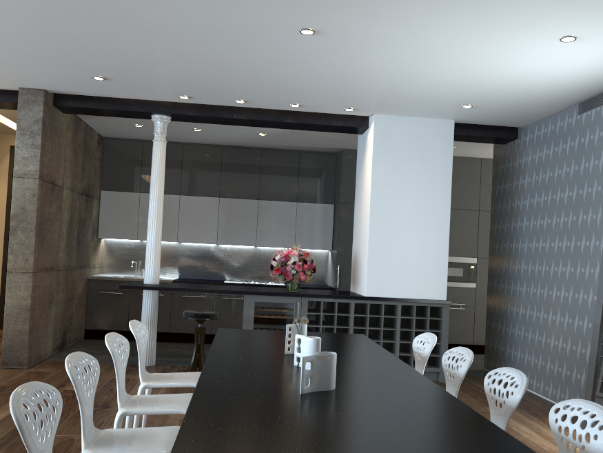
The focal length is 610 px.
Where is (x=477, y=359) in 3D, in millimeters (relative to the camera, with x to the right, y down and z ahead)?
(2528, 1913, 8748)

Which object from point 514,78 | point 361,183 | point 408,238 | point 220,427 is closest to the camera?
point 220,427

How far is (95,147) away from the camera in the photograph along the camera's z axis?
29.0ft

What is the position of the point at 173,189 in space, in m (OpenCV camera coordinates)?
(-1.95, -0.57, 9.34)

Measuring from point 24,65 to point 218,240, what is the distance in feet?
13.8

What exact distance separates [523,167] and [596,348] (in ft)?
8.70

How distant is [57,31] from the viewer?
4797 millimetres

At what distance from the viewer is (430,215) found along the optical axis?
6937 millimetres

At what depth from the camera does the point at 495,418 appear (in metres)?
3.06

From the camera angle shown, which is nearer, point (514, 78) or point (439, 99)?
point (514, 78)

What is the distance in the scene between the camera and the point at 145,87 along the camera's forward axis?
6.30 m

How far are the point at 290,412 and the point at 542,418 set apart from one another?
3921 millimetres

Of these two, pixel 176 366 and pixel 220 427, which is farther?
pixel 176 366

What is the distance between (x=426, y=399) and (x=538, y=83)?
3757mm

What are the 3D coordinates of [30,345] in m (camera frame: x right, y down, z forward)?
(-2.91, 1.27, 6.54)

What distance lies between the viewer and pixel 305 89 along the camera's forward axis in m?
6.07

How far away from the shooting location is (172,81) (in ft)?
19.8

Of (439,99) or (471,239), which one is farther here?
(471,239)

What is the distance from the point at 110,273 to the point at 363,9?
6806 mm

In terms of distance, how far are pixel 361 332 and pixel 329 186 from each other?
3.06 meters

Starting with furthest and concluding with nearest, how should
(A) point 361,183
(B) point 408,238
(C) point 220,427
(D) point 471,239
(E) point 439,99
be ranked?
(D) point 471,239, (A) point 361,183, (B) point 408,238, (E) point 439,99, (C) point 220,427

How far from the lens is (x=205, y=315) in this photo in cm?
645

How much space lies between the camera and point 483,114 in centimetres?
671
